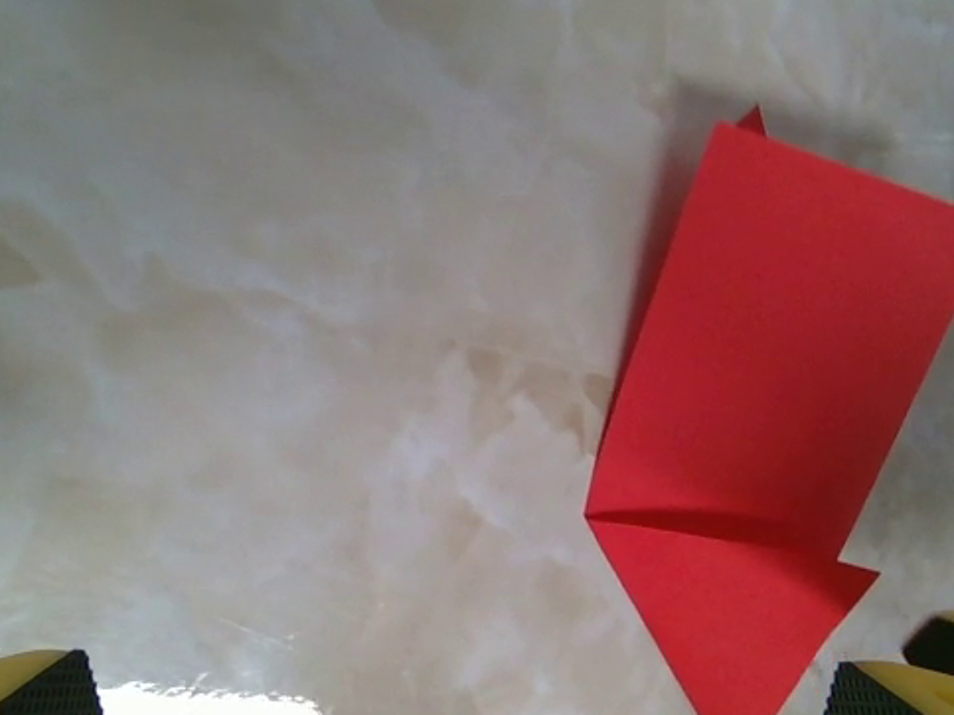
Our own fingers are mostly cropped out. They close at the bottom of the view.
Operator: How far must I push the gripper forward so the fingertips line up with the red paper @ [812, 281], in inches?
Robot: Approximately 5.0 in.
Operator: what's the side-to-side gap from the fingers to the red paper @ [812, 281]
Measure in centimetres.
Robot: Just about 9.1 cm to the right.
